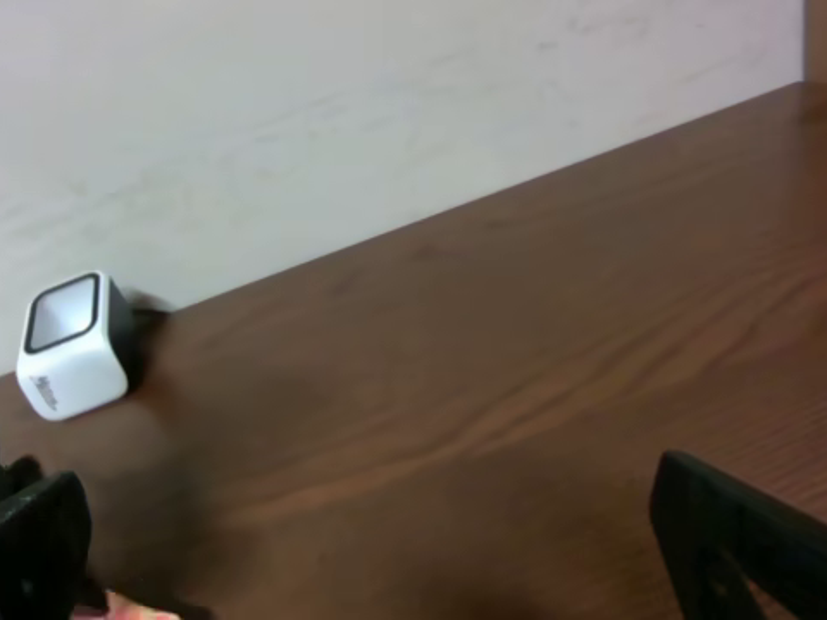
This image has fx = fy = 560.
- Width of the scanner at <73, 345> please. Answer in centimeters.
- Approximately 11 cm.
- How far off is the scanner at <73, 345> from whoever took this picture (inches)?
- Approximately 19 in.
